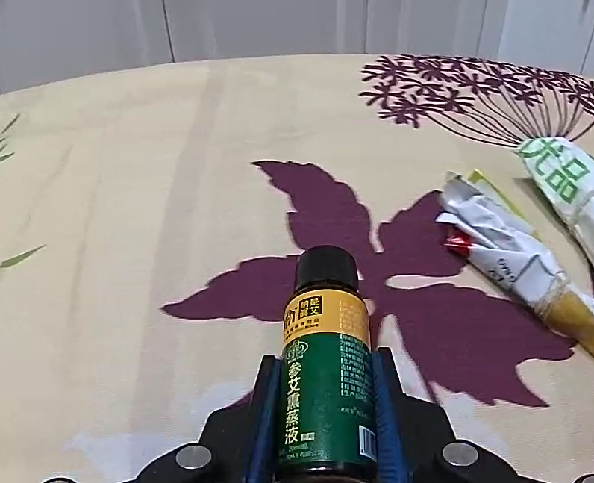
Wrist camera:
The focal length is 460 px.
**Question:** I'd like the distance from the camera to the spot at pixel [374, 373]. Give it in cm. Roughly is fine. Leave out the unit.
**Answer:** 11

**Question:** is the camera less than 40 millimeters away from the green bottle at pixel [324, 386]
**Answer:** No

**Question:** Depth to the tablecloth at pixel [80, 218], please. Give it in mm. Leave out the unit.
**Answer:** 185

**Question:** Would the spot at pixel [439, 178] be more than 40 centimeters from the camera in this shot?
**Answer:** No

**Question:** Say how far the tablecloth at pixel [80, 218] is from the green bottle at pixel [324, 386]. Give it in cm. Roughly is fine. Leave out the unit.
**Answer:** 14

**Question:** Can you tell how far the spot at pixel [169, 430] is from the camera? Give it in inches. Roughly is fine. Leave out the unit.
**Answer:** 5

